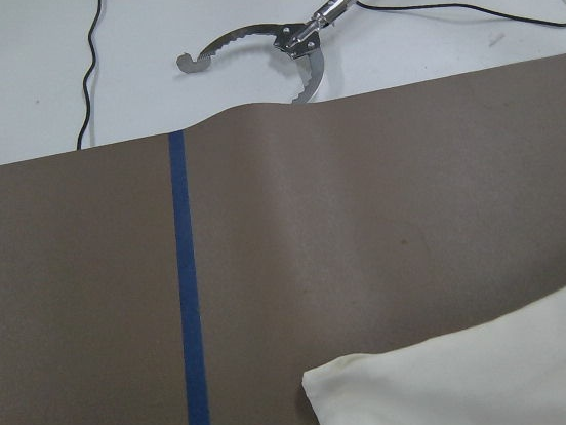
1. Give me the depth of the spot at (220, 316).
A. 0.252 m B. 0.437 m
A. 0.252 m
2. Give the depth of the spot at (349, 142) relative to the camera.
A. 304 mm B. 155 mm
A. 304 mm
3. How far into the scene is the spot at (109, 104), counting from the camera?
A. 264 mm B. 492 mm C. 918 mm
B. 492 mm
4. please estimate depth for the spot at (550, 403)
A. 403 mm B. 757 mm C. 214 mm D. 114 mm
C. 214 mm
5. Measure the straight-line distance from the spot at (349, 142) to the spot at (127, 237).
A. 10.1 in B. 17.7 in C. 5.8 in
C. 5.8 in
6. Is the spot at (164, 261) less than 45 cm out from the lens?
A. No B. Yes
B. Yes
